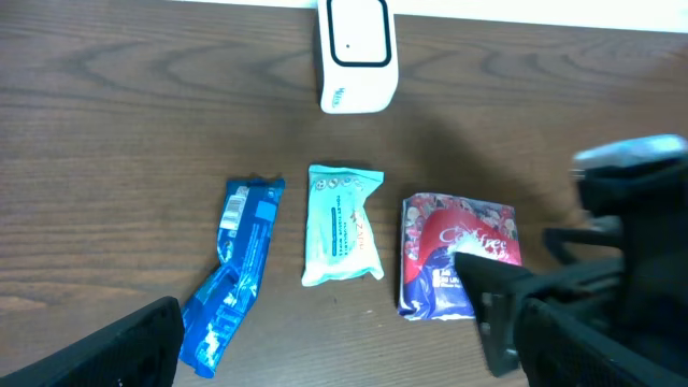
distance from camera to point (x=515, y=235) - 37.3 centimetres
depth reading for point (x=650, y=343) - 14.7 centimetres
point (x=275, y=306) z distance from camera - 34.8 centimetres
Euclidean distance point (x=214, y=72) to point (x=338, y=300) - 30.0 centimetres
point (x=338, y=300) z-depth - 36.4 centimetres
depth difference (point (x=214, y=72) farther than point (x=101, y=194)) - 7.1 centimetres
